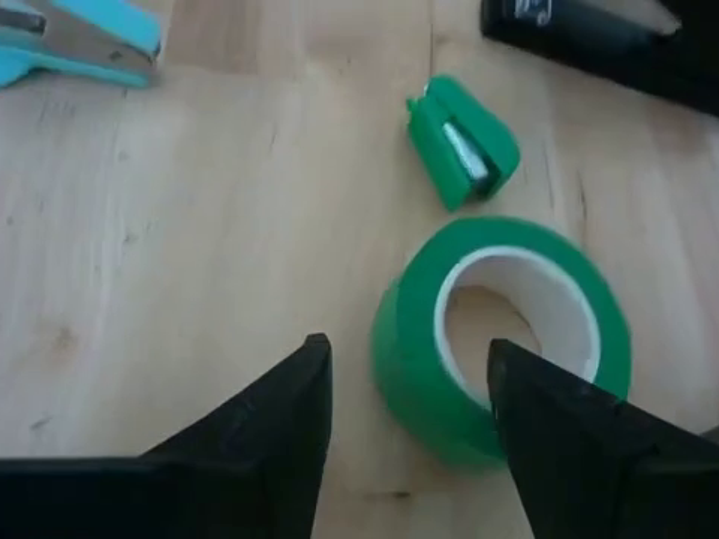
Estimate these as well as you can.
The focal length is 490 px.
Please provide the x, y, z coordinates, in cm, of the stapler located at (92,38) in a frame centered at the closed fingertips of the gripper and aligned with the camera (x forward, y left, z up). (2.6, 8.8, 8.6)
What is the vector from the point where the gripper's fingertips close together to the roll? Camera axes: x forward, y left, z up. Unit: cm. (1.9, -2.5, 2.5)
